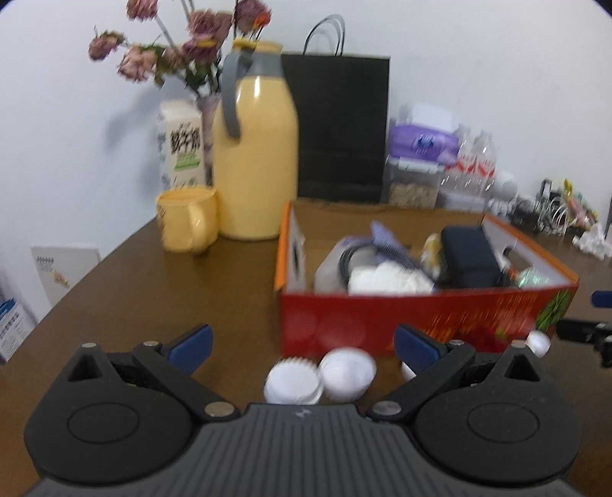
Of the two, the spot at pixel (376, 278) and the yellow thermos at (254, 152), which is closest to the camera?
The spot at pixel (376, 278)

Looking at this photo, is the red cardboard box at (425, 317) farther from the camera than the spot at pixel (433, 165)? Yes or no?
No

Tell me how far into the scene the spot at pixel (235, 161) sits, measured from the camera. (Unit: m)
0.391 m

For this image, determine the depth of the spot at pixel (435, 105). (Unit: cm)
56.2 cm

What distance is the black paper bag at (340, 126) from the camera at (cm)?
50.2 cm

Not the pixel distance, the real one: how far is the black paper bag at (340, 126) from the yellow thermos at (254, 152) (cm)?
20.6 cm

